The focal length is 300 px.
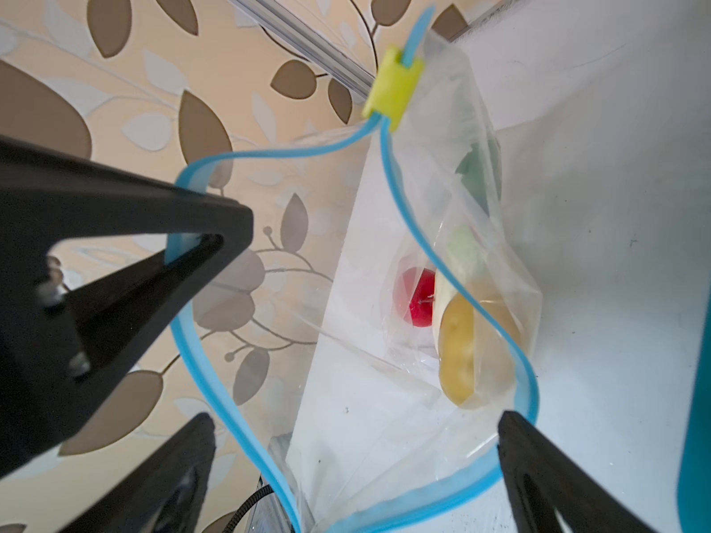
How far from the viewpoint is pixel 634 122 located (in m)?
0.229

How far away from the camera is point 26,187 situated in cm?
6.0

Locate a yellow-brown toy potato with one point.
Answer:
(457, 359)

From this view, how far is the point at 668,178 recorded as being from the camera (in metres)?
0.205

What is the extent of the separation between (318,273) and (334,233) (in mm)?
89

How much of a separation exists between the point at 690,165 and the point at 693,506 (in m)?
0.193

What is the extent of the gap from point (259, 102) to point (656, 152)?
0.572 metres

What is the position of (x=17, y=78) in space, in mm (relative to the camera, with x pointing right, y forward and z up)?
(-454, 399, 236)

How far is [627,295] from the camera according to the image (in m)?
0.209

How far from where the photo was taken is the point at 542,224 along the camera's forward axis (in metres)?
0.270

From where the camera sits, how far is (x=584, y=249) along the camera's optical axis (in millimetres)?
237

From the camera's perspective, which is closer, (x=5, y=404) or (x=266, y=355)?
(x=5, y=404)

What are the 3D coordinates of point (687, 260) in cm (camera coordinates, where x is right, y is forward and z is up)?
(21.0, 18.8, 0.4)

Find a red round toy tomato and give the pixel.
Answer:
(417,298)

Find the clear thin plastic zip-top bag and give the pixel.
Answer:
[380, 461]

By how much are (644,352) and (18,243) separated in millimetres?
295

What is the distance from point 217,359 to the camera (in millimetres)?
556

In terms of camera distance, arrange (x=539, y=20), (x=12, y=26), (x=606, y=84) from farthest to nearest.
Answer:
(x=12, y=26)
(x=539, y=20)
(x=606, y=84)

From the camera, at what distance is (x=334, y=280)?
0.621 m

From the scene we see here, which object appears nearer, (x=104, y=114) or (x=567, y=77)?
(x=567, y=77)
